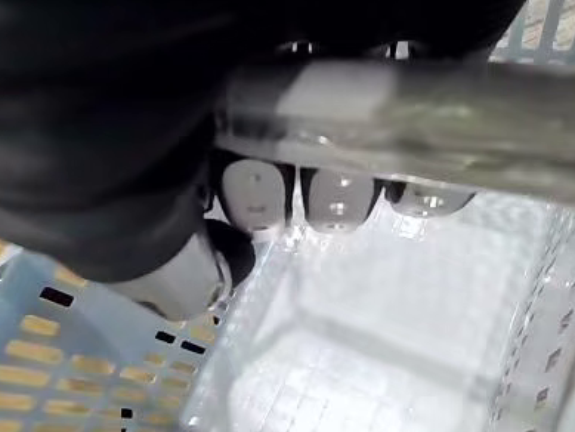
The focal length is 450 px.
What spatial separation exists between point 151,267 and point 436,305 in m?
0.282

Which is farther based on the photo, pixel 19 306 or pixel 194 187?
pixel 19 306

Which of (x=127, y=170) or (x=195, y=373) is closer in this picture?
(x=127, y=170)

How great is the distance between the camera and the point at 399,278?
34.1cm

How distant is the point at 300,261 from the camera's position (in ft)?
1.225

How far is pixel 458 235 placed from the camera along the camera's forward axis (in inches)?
13.32

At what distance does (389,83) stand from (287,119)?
15 millimetres

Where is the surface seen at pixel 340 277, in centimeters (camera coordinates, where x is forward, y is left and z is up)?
(35.7, -4.2, -4.9)

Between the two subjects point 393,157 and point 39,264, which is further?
point 39,264

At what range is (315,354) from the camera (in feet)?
1.110

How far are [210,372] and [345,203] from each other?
30.1 cm

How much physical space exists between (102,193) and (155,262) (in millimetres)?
23

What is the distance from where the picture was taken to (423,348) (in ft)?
1.036

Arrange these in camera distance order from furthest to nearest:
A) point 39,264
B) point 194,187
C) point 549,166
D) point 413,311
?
point 413,311
point 39,264
point 194,187
point 549,166

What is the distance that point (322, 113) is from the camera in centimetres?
6.6

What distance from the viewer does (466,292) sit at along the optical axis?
0.322 metres

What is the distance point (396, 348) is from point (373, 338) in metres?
0.018

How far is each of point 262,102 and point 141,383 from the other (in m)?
0.293

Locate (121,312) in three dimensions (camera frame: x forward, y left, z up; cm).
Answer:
(27.7, 10.6, -6.2)

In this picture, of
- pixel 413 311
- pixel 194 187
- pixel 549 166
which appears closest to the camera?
pixel 549 166

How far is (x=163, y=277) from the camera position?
87 millimetres

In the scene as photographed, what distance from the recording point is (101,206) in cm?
6.6

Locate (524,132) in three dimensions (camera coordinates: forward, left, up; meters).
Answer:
(0.054, -0.027, 0.009)
